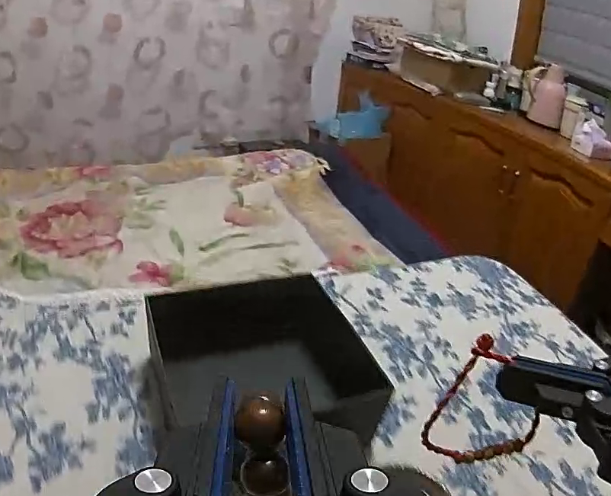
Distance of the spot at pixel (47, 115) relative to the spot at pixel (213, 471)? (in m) 2.08m
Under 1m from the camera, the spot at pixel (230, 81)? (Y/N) N
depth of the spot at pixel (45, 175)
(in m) 1.21m
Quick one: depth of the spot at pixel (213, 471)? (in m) 0.08m
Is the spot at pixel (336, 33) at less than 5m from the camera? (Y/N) Y
